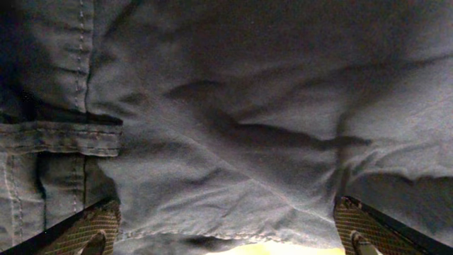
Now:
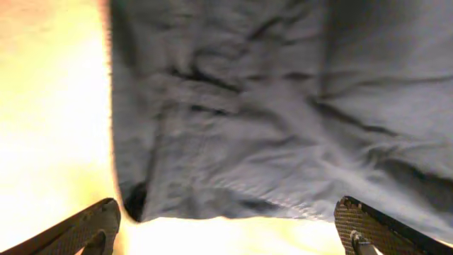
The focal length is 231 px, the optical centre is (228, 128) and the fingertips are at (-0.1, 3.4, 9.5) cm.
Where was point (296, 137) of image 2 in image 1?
[222, 169]
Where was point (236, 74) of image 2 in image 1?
[100, 97]
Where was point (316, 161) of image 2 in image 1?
[262, 191]
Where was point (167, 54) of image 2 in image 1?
out of view
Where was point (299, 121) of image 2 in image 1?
[218, 151]
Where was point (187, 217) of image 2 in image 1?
out of view
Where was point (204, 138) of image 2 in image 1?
[81, 193]
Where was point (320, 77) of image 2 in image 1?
[233, 84]
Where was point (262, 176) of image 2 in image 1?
[192, 219]
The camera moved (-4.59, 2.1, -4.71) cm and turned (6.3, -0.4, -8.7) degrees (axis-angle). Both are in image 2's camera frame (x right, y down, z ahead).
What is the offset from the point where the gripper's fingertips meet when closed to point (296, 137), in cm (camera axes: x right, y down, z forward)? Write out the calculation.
Match in image 1: (222, 169)
Lens distortion: small
With the camera's turn undone = (222, 169) rotated by (-6.3, 0.4, 8.7) degrees = (215, 194)
Shift in x = 215 - 296 = -81 px
Pixels from centre = 215 - 228 = -13 px
Depth = (focal length * move right - pixels from centre * move ahead) / shift = (231 * (-4.59) - (-13) * (-4.71)) / (-81) = (-1060.29 - 61.23) / (-81) = -1121.52 / (-81) = 13.8 cm
Right of the camera = (x - centre x) * depth / focal length = (296 - 228) * 13.8 / 231 = 4.1 cm
Down from the camera = (y - centre y) * depth / focal length = (137 - 128) * 13.8 / 231 = 0.5 cm
Offset = (right, down, depth) - fingertips = (4.1, 0.5, 13.8) - (-0.1, 3.4, 9.5) = (4.2, -2.9, 4.3) cm
Between the fingers? no
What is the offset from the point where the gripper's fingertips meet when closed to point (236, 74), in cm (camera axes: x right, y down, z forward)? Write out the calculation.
Match in image 1: (100, 97)
Lens distortion: small
With the camera's turn undone = (100, 97) rotated by (-6.3, 0.4, 8.7) degrees = (108, 104)
Shift in x = 108 - 236 = -128 px
Pixels from centre = 108 - 228 = -120 px
Depth = (focal length * move right - pixels from centre * move ahead) / shift = (231 * (-4.59) - (-120) * (-4.71)) / (-128) = (-1060.29 - 565.2) / (-128) = -1625.49 / (-128) = 12.7 cm
Right of the camera = (x - centre x) * depth / focal length = (236 - 228) * 12.7 / 231 = 0.4 cm
Down from the camera = (y - centre y) * depth / focal length = (74 - 128) * 12.7 / 231 = -3.0 cm
Offset = (right, down, depth) - fingertips = (0.4, -3.0, 12.7) - (-0.1, 3.4, 9.5) = (0.5, -6.4, 3.2) cm
Between the fingers? no
